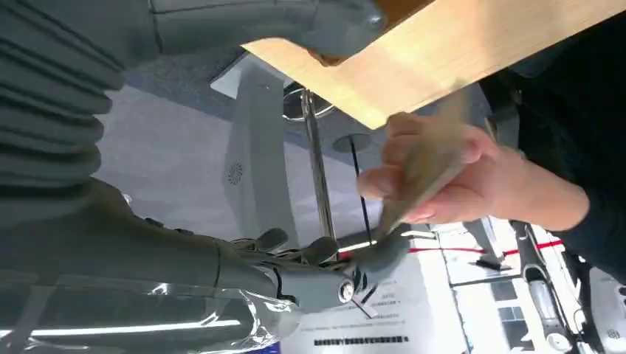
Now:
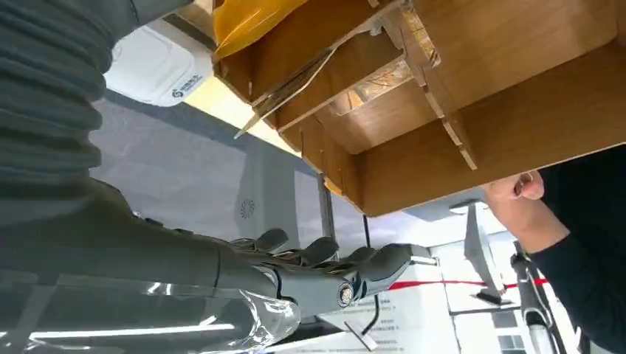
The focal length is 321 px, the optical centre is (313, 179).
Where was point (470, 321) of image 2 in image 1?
[470, 294]
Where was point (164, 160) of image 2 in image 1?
[150, 135]
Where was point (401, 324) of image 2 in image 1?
[402, 298]
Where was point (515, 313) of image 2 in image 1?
[514, 282]
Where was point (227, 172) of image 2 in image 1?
[217, 147]
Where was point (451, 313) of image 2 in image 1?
[451, 285]
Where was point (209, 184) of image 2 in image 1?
[199, 161]
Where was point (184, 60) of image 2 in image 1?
out of view
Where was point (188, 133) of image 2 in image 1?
[172, 104]
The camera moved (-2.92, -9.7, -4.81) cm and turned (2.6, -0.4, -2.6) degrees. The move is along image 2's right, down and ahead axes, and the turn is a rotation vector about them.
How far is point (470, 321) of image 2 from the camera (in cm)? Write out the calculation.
Match in image 1: (470, 294)
Lens distortion: small
With the camera's turn undone = (470, 294) rotated by (-2.6, 0.4, 2.6) degrees = (470, 318)
Parallax in y = 318 − 321 = -3 px, too small to triangulate
Estimated depth ≈ 542.3 cm
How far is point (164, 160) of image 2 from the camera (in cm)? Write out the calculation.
Match in image 1: (150, 135)
Lens distortion: small
With the camera's turn undone = (150, 135) rotated by (-2.6, 0.4, 2.6) degrees = (156, 143)
Parallax in y = 143 − 160 = -17 px
Pixels from centre = 143 − 179 = -36 px
Depth = (focal length × move down − pixels from centre × move ahead) ÷ parallax = (321 × (-9.7) − (-36) × (-4.81)) ÷ (-17) = (-3113.7 − 173.16) ÷ (-17) = -3286.86 ÷ (-17) = 193.3 cm
